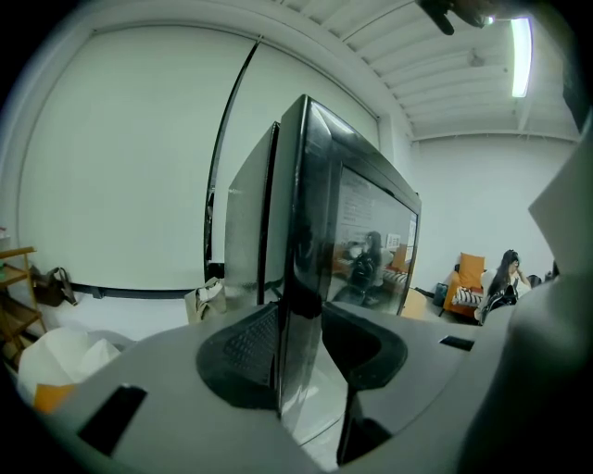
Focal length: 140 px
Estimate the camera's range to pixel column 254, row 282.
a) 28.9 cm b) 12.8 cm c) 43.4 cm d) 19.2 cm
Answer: b
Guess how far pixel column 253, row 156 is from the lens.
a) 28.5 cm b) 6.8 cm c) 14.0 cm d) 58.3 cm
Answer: c
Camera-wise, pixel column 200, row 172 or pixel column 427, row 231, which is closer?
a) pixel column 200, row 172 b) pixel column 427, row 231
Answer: a
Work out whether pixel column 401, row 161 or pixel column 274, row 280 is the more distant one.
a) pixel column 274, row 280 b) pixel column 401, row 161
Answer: b
